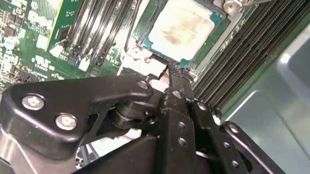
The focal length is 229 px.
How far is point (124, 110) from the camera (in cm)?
10.7
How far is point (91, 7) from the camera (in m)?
0.18
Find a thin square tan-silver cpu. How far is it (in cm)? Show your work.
Pixel: (181, 25)
Endpoints: (164, 54), (198, 2)
Span in pixels = √((198 - 164)² + (54 - 2)²) = 62 px
True span ≈ 4.8 cm
Depth = focal length × true span / span in pixels = 229 × 4.8 / 62 = 17.7 cm
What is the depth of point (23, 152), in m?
0.07
